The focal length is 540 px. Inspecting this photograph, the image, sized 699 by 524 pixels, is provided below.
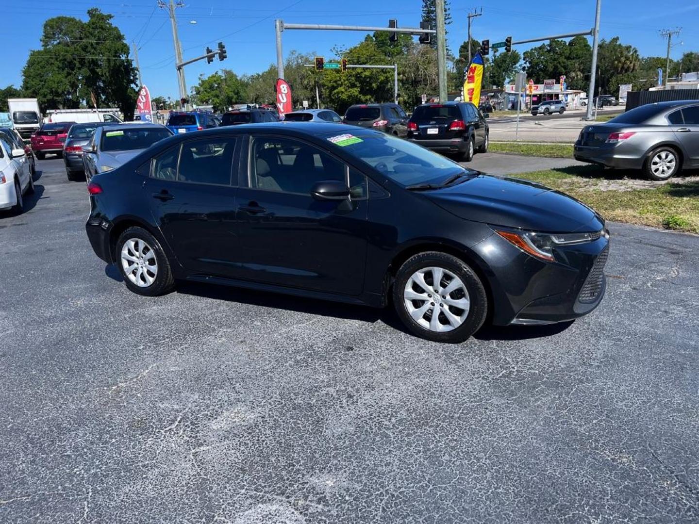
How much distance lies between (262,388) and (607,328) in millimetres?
2729

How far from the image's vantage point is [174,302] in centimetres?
530

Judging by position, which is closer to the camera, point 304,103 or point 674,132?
point 674,132

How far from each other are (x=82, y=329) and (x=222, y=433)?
7.42ft

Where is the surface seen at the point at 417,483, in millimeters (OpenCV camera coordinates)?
(332, 1085, 2660)

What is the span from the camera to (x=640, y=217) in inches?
313

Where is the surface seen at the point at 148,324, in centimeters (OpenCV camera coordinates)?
(-177, 55, 479)

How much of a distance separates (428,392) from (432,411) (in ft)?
0.69

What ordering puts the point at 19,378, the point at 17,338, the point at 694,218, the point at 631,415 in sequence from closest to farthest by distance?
the point at 631,415 < the point at 19,378 < the point at 17,338 < the point at 694,218

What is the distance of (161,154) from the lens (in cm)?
520

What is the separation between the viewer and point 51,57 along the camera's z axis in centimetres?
6325

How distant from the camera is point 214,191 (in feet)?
15.8

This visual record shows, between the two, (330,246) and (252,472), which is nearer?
(252,472)

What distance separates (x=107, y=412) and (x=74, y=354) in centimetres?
105

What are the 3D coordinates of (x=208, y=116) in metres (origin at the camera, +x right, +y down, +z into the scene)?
(-8.20, -8.46, 31.50)

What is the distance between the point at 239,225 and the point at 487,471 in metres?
2.89

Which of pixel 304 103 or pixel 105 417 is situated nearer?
pixel 105 417

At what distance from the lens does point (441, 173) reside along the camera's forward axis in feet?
15.7

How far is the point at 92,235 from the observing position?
220 inches

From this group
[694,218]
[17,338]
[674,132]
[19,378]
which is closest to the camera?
[19,378]

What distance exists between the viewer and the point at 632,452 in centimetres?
282

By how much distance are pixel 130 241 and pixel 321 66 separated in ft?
100

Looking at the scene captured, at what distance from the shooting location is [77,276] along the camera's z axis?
6.30m
